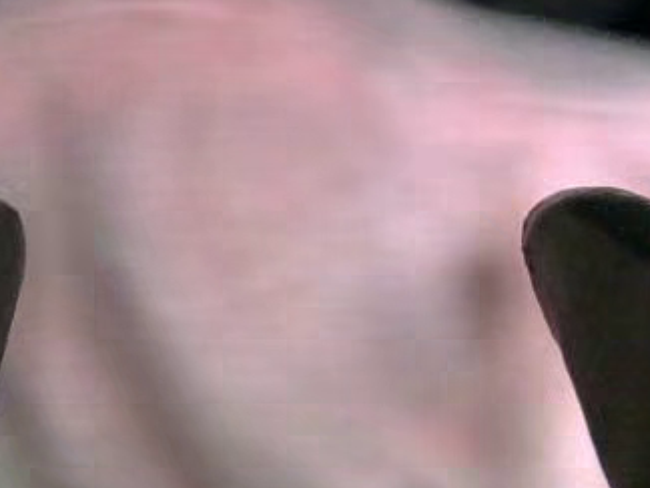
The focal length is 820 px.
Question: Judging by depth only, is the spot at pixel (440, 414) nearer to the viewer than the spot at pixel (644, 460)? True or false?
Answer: False.

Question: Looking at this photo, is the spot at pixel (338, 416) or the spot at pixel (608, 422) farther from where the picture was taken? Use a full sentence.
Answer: In this photo, of the spot at pixel (338, 416) and the spot at pixel (608, 422), the more distant one is the spot at pixel (338, 416).

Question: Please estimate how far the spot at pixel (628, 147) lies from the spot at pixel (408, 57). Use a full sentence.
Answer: The straight-line distance between the spot at pixel (628, 147) and the spot at pixel (408, 57) is 0.038 m.

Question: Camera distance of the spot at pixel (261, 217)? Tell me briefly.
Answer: The depth of the spot at pixel (261, 217) is 0.109 m.

